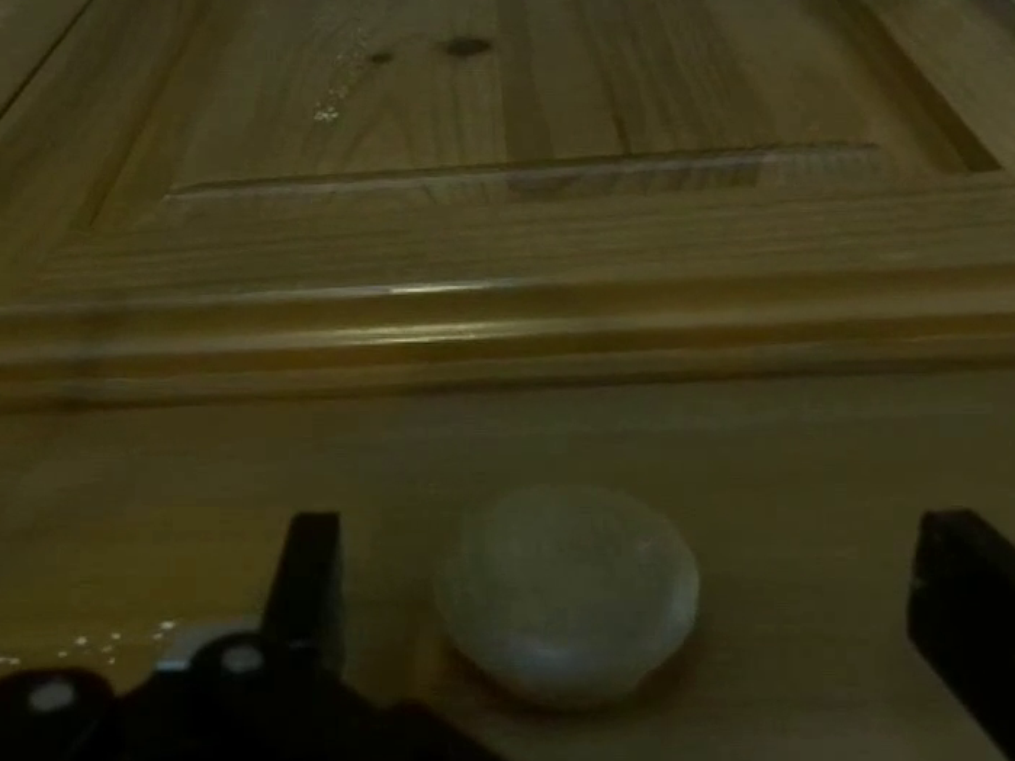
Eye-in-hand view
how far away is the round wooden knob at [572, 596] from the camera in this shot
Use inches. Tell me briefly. The distance between the lens and the round wooden knob at [572, 596] is 7 in.
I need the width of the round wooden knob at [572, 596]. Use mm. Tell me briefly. Measured across, the round wooden knob at [572, 596] comes to 42 mm.
